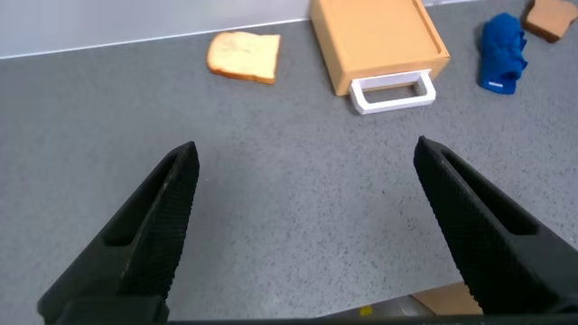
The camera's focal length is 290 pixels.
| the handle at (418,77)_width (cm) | 6.6 |
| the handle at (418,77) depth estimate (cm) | 53.1 |
